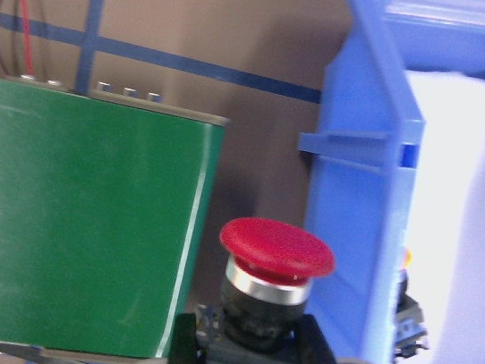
the red button at pixel (276, 251) width: 4.0 cm
the red button at pixel (276, 251) camera range: 14.1 cm
